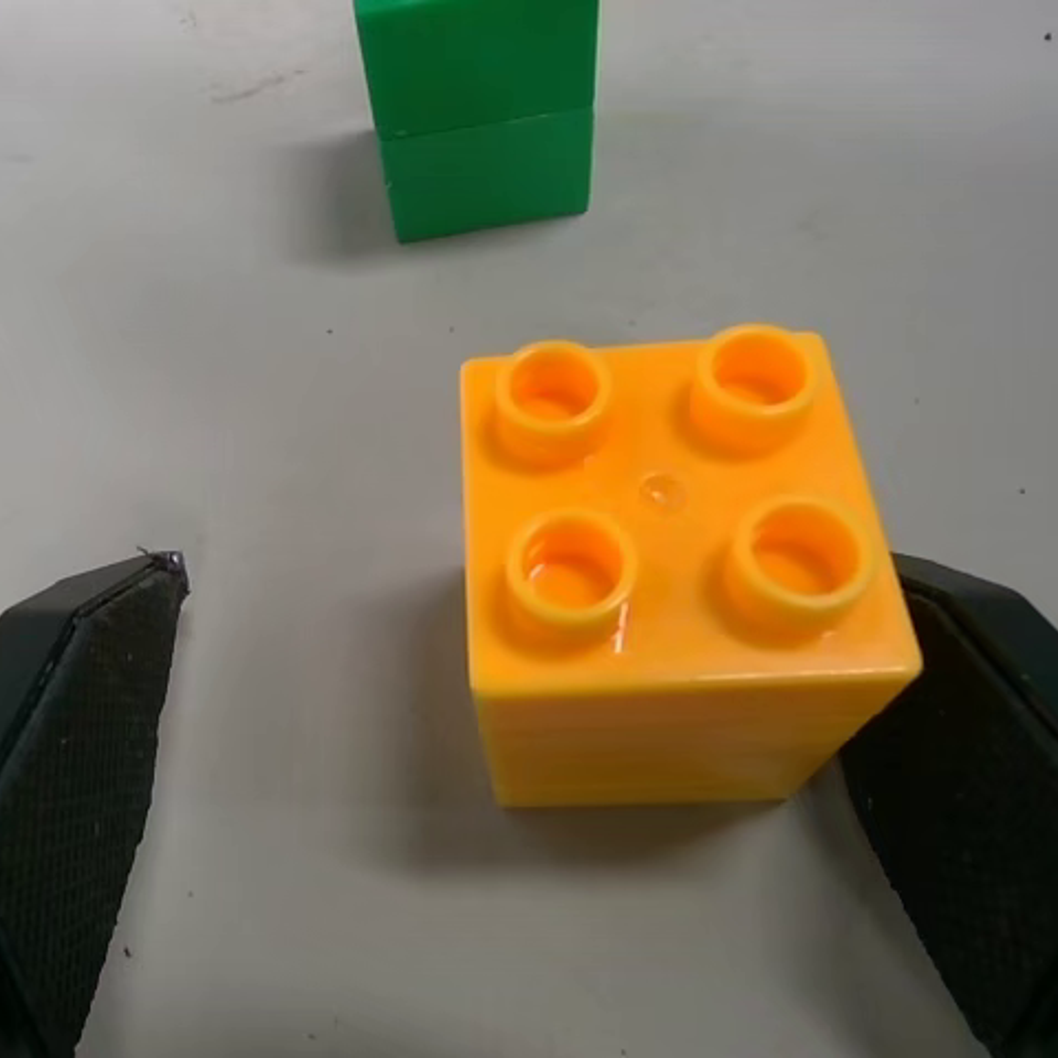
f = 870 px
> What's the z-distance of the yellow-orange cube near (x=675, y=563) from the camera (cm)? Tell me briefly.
The depth of the yellow-orange cube near (x=675, y=563) is 7.1 cm.
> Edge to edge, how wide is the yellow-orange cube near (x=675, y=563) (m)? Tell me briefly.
The estimated width of the yellow-orange cube near (x=675, y=563) is 0.034 m.
